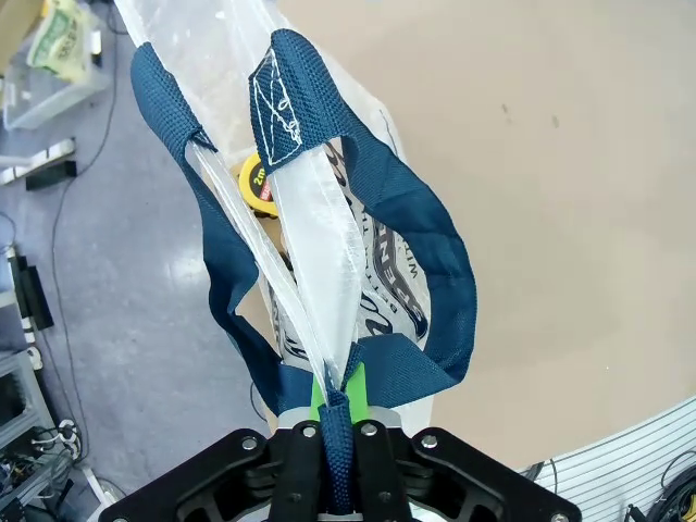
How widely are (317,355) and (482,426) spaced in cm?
38.6

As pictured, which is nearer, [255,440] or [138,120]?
[255,440]

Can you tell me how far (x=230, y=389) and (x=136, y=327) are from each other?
0.429 m

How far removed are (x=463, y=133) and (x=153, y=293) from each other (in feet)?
4.137

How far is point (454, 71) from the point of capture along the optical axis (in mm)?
356

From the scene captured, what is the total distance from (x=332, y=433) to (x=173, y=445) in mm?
1664

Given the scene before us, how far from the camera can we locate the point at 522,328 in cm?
40.0

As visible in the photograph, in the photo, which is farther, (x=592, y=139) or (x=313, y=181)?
(x=592, y=139)

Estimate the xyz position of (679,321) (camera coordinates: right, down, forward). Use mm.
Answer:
(434, 72, 382)

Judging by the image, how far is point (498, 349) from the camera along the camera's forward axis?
40.6 cm

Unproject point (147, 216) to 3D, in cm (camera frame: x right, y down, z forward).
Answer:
(-70.3, -17.4, 125.6)

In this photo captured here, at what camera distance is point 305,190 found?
0.110 metres

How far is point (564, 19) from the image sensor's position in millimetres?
330

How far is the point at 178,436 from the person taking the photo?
4.631 ft

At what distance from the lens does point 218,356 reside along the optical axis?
1.325m

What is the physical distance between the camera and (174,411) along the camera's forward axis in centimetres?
139.0

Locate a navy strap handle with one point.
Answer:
(383, 187)

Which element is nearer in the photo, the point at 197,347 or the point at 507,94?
the point at 507,94
